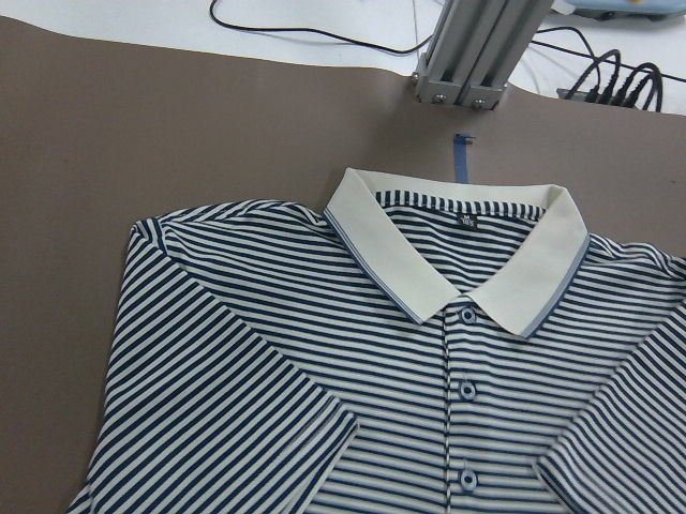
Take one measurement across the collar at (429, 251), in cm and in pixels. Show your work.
Real size: about 16.5 cm
Edge pixels: (344, 244), (578, 264)
Size in pixels = sqrt((578 - 344)^2 + (264 - 244)^2) = 235 px
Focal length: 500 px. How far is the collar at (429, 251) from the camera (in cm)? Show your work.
Depth = focal length * real size / size in pixels = 500 * 16.5 / 235 = 35.1 cm
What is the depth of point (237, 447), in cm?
26.7
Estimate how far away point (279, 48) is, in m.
0.565
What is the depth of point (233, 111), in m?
0.375
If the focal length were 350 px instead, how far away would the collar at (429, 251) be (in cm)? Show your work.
Depth = focal length * real size / size in pixels = 350 * 16.5 / 235 = 24.6 cm
